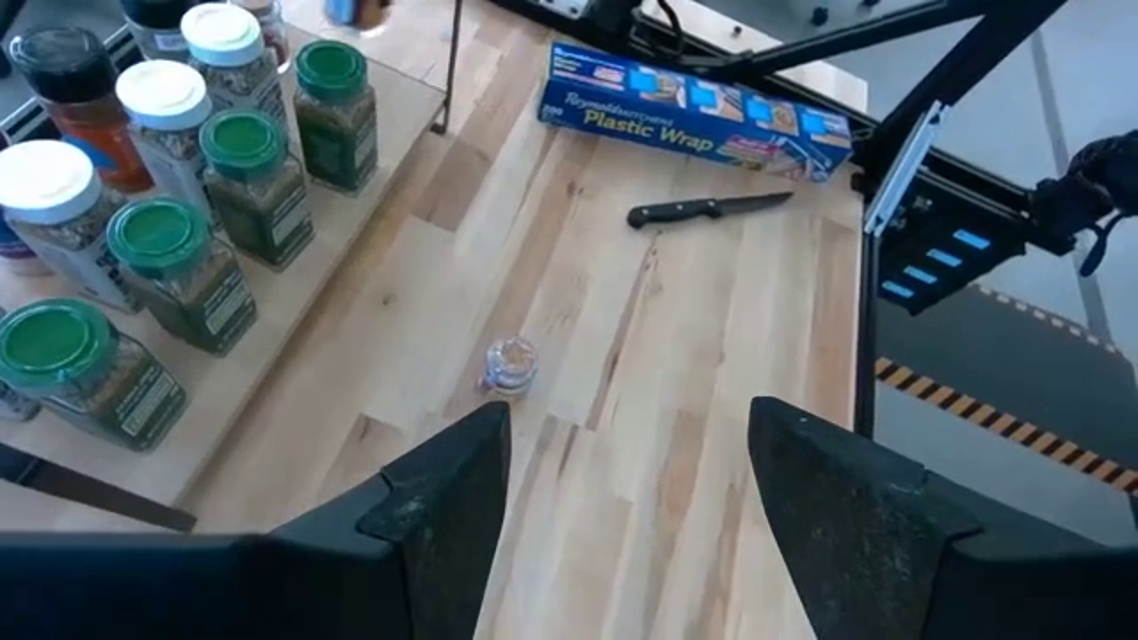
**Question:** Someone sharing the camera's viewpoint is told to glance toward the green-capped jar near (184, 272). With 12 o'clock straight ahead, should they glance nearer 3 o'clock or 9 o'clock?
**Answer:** 9 o'clock

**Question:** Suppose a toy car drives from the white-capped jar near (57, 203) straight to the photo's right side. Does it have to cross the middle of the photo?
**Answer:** yes

